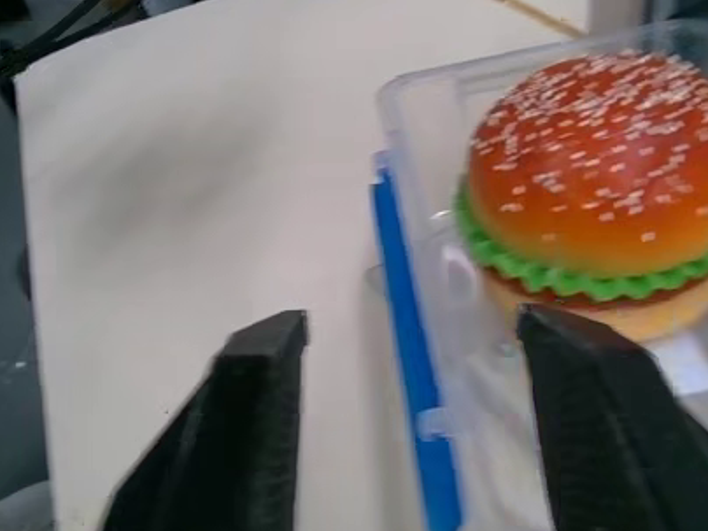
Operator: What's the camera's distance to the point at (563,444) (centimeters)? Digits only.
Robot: 8.2
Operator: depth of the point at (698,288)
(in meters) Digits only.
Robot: 0.218
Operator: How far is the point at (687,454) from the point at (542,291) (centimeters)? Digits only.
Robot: 16.2
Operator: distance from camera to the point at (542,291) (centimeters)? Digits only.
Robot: 22.1
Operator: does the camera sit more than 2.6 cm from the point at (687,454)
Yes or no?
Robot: Yes.
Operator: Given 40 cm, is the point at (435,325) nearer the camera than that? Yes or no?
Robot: Yes.
